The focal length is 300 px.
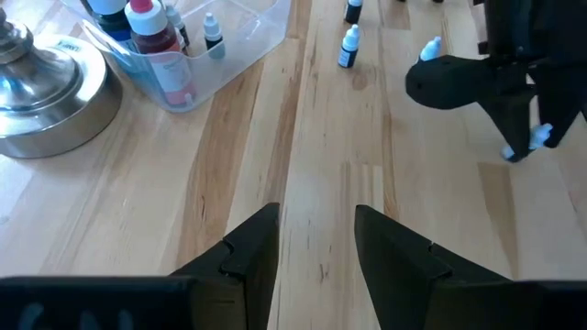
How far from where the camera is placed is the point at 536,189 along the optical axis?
28.5 centimetres

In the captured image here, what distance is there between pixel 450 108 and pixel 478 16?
0.928 feet

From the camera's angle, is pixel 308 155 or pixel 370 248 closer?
pixel 370 248

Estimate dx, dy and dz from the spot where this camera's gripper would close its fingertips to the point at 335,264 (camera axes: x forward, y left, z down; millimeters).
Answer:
(132, -22, 59)

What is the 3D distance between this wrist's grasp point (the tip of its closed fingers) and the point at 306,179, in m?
0.168

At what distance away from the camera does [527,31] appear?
8.25 inches

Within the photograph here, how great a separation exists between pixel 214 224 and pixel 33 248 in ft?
0.464

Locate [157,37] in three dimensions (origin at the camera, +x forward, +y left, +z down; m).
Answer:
(0.231, 0.109, -0.103)

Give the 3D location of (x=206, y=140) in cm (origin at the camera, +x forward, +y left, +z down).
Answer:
(29.1, 8.7, -2.7)

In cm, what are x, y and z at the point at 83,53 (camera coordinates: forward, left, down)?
(28.4, 20.5, -11.1)

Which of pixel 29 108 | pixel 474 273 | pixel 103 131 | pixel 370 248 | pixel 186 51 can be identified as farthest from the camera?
pixel 186 51

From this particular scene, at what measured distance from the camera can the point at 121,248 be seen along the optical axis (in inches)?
9.34

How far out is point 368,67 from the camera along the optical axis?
35.2cm

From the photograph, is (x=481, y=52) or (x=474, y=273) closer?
(x=474, y=273)

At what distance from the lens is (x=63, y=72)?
262 millimetres

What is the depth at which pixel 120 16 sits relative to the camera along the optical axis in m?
0.244

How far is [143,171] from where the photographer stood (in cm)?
27.1

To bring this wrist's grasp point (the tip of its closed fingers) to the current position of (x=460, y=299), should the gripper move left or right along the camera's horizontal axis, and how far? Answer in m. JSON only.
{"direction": "right", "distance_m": 0.019}

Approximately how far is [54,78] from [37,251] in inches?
5.78

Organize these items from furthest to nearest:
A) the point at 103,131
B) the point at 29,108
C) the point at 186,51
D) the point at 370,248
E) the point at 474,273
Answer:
the point at 186,51
the point at 103,131
the point at 29,108
the point at 370,248
the point at 474,273

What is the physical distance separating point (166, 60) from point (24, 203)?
173mm

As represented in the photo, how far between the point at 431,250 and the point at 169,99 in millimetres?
275

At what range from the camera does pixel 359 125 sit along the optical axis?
31.1cm

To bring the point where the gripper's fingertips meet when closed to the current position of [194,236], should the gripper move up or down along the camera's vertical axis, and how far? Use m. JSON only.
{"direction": "down", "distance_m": 0.037}

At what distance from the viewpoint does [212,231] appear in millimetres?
249

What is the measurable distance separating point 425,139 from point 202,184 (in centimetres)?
22.6
